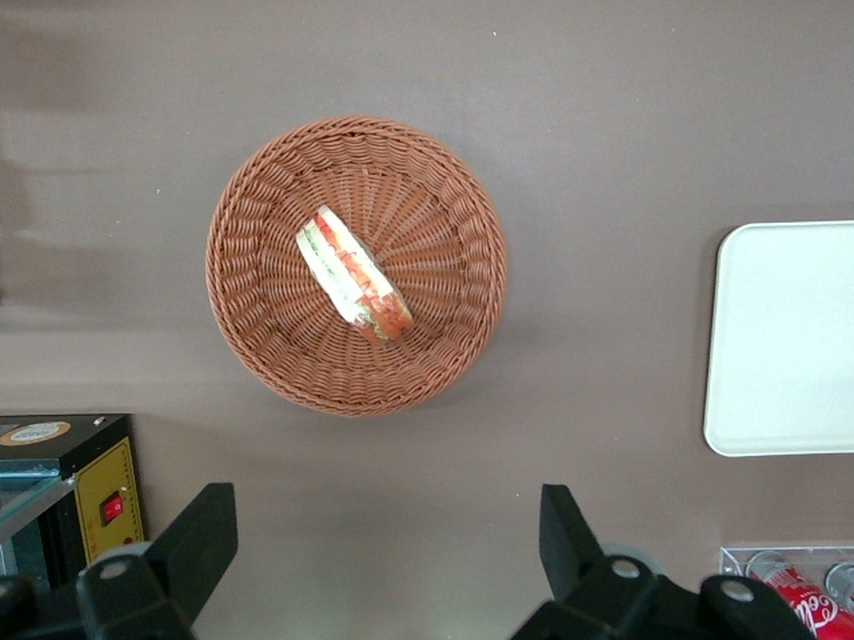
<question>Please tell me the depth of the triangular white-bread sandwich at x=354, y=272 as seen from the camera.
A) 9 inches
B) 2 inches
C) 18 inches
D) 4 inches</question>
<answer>C</answer>
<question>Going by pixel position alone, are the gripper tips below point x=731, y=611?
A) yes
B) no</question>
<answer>B</answer>
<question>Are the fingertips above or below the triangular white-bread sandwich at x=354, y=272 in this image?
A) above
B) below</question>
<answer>B</answer>
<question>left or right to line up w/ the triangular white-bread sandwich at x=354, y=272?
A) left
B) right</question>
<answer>A</answer>
